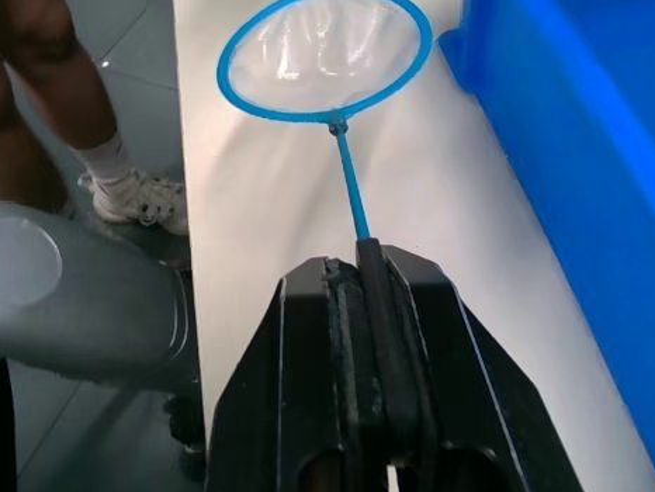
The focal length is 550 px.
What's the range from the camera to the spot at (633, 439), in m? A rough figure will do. 0.19 metres.
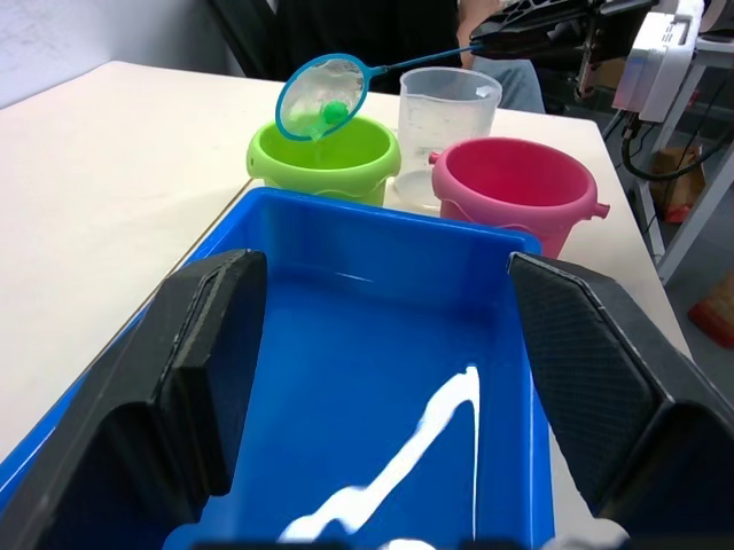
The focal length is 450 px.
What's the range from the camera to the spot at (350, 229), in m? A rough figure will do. 0.30 metres.
